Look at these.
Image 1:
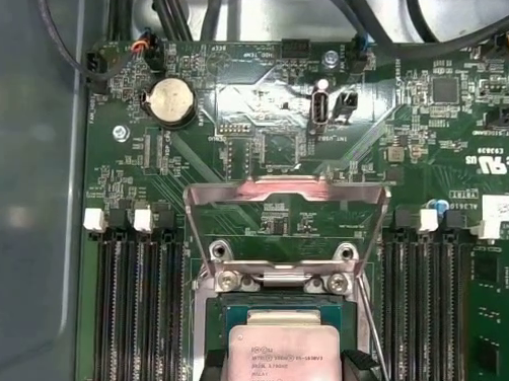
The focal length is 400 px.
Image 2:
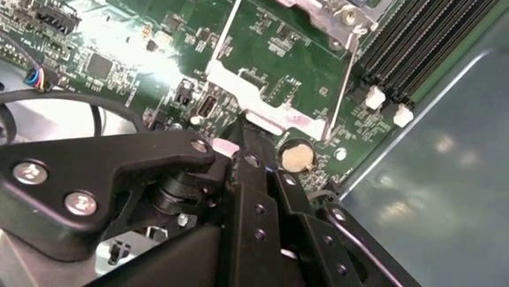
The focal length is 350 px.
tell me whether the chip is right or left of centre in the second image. left
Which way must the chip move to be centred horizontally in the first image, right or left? left
